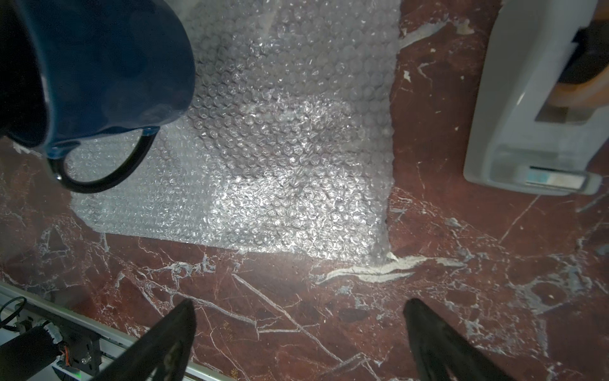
Q: Would a rule saying the gripper must be to the right of the dark blue mug at (98, 61), in the camera's view, be satisfied?
A: Yes.
Q: Pushing the dark blue mug at (98, 61) leftward: does that bring it nearer the image centre?
A: No.
